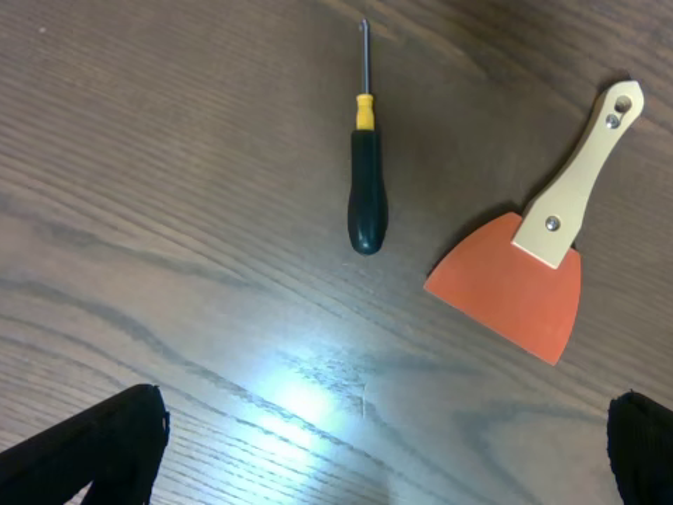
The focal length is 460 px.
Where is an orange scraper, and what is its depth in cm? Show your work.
Location: (506, 275)
Opposite edges: (488, 327), (633, 82)
Size in pixels = √((633 − 488)² + (327 − 82)²) = 285 px
True size ≈ 17.9 cm
Distance from the camera = focal length × true size / size in pixels = 460 × 17.9 / 285 = 28.9 cm
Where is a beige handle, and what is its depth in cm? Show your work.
Location: (553, 216)
Opposite edges: (534, 254), (630, 81)
Size in pixels = √((630 − 534)² + (254 − 81)²) = 198 px
True size ≈ 12.5 cm
Distance from the camera = focal length × true size / size in pixels = 460 × 12.5 / 198 = 29.0 cm
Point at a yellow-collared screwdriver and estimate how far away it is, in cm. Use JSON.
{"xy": [366, 212], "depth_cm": 27.7}
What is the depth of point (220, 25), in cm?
29.1
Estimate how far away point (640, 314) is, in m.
0.302
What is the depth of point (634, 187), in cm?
30.1
